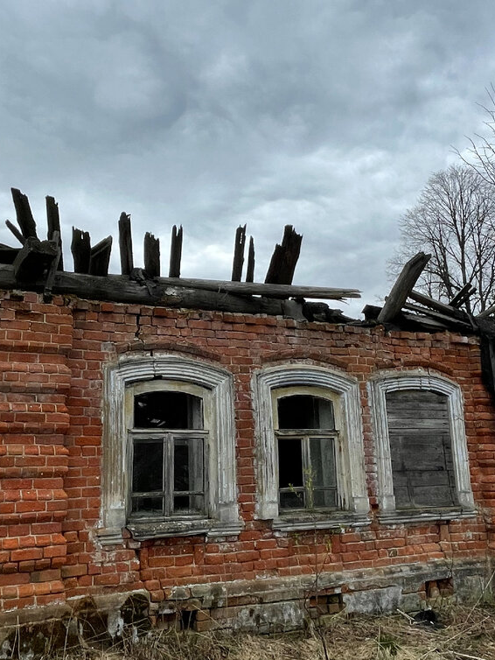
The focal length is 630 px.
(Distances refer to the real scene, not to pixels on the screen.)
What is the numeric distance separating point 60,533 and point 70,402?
46.0 inches

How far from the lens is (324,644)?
541 cm

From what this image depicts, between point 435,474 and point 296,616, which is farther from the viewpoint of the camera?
point 435,474

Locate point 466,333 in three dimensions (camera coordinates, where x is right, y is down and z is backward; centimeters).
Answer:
(287, 5, -859)

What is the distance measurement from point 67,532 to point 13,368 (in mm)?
1555

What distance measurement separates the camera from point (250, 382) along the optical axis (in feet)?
22.5

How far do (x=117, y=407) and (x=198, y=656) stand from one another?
2.33m

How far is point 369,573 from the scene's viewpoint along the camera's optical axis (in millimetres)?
7120

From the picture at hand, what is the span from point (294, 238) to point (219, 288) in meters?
1.10

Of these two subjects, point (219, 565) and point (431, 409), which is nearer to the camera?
point (219, 565)

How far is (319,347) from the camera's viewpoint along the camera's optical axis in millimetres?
7383

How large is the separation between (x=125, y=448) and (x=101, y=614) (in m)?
1.47

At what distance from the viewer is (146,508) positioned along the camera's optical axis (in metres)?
6.34

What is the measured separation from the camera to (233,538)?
6.42 metres

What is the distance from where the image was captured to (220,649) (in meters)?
5.80

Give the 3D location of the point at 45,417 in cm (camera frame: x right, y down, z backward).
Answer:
(-181, 78, -554)

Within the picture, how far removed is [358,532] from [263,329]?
2.48 meters

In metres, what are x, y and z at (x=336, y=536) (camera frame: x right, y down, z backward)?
(0.95, 2.25, -7.01)

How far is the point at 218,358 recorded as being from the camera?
6.72 metres

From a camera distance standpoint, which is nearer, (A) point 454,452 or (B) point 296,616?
(B) point 296,616

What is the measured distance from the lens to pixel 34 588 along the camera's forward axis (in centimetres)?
523
